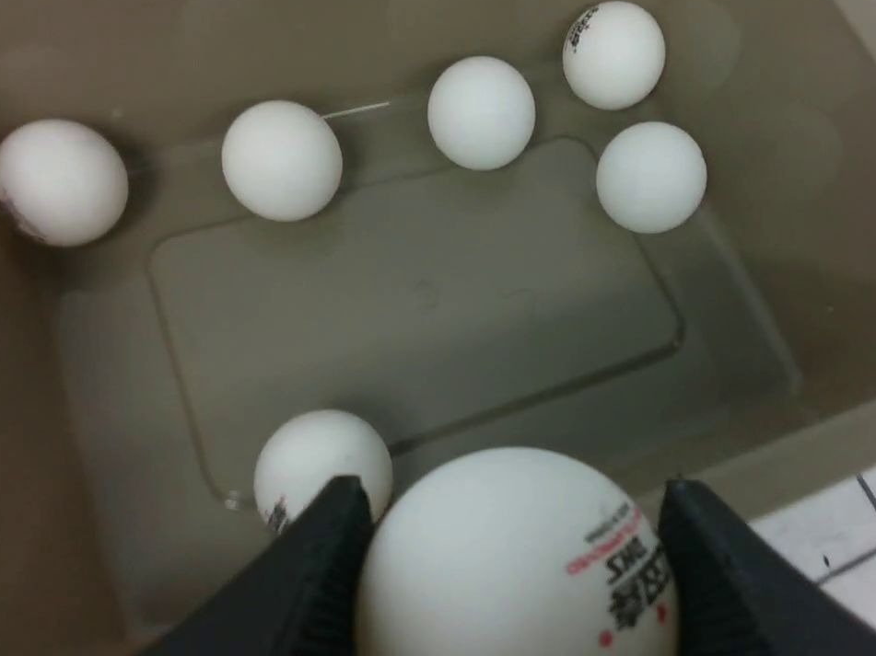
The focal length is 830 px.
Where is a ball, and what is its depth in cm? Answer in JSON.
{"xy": [517, 560], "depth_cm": 8.6}
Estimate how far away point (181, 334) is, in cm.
26.2
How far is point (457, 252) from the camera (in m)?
0.30
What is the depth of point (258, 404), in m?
0.26
